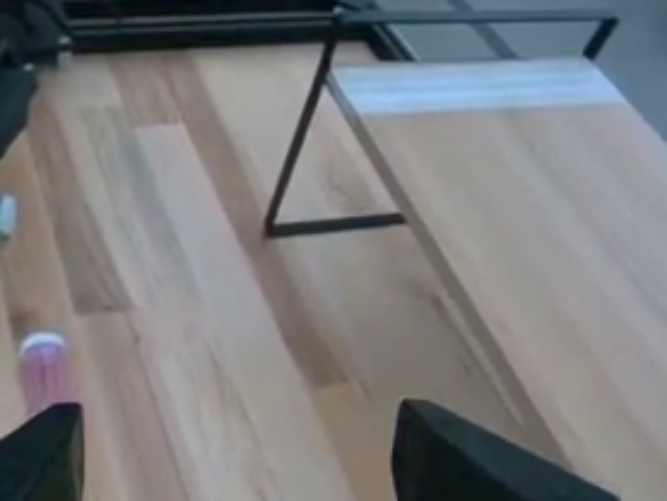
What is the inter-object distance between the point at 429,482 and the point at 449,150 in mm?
380

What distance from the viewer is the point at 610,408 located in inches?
14.34

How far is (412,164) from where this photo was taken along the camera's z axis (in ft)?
1.461

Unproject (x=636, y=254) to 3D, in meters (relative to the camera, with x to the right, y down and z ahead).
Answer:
(0.153, 0.003, 0.446)

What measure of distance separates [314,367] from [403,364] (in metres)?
0.064

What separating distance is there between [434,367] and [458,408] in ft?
0.108

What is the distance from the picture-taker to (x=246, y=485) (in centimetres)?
44.3

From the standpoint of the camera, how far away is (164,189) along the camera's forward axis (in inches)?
23.32

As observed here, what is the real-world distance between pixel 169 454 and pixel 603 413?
0.228 m

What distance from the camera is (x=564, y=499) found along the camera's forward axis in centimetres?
8.0

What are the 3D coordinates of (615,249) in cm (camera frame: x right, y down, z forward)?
(14.1, 0.1, 44.3)

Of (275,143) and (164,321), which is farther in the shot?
(275,143)

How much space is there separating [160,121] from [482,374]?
32.1 cm

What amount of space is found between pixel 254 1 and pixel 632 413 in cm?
56.5

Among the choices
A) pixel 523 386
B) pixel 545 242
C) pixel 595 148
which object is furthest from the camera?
pixel 595 148

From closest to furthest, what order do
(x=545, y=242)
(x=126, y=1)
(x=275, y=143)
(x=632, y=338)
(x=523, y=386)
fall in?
(x=523, y=386)
(x=632, y=338)
(x=545, y=242)
(x=275, y=143)
(x=126, y=1)

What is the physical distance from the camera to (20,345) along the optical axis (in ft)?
1.504

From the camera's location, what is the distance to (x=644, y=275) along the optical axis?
1.427 feet

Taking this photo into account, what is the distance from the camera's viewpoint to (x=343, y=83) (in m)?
0.483

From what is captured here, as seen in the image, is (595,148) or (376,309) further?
(376,309)

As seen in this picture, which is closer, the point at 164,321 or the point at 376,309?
the point at 164,321

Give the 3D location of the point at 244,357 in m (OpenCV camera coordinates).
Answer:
(-0.059, 0.070, 0.506)

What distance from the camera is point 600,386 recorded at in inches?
14.63
